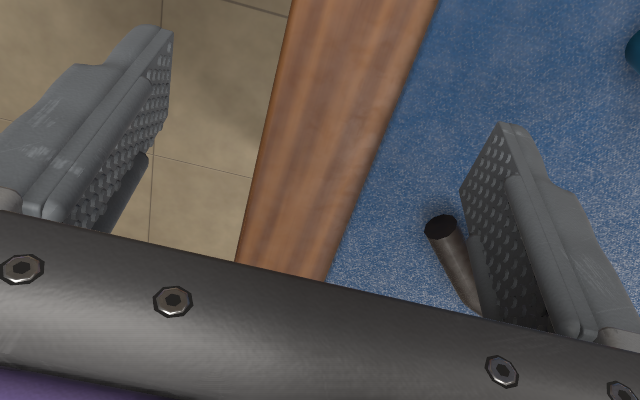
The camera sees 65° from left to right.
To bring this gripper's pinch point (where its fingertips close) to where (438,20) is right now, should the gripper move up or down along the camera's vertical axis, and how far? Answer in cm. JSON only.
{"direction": "up", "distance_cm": 19.9}

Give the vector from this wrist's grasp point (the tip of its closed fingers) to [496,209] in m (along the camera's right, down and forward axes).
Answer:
(0.045, 0.027, -0.016)

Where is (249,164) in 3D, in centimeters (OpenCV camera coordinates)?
(-24.8, -12.5, 177.1)

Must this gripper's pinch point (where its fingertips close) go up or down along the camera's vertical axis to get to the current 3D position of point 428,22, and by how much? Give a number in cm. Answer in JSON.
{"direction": "up", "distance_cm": 20.3}

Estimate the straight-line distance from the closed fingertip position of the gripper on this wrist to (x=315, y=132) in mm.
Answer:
614

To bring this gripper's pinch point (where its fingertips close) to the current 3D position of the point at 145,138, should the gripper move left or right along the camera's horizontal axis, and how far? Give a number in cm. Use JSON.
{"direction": "left", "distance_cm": 4.9}

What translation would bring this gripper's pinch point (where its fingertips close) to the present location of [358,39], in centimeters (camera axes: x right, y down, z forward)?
(4.8, -18.7, 51.4)

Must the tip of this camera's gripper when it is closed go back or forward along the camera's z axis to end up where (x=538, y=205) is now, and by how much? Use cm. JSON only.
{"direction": "back", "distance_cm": 3.3}

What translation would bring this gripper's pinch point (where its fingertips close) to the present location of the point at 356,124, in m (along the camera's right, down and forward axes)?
(0.051, -0.087, 0.596)

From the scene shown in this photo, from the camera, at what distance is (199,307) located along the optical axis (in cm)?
6.1

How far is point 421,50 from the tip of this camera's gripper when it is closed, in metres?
0.546

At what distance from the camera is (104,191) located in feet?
0.355

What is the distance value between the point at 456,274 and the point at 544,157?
0.766 ft

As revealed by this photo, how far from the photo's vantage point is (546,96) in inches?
26.94

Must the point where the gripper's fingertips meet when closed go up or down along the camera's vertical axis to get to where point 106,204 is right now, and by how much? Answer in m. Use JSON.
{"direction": "down", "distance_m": 0.026}

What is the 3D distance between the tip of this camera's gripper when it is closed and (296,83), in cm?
57.7

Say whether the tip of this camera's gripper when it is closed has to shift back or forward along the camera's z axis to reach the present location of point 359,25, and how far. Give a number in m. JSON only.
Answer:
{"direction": "forward", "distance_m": 0.502}

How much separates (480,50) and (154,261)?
0.658m

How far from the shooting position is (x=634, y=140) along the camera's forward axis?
72.0 cm

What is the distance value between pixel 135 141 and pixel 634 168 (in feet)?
2.660
